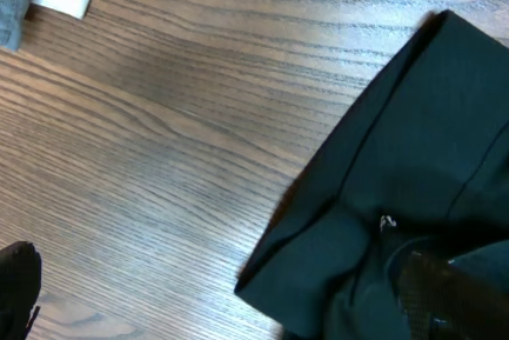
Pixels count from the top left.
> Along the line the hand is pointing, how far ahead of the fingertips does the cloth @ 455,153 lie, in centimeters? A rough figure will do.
11 cm
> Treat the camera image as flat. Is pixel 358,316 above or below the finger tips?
Below
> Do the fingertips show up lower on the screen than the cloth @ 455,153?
Yes
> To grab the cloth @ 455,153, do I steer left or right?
Right
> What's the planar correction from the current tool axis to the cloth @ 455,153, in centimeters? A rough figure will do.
Right by 13 cm, down by 3 cm
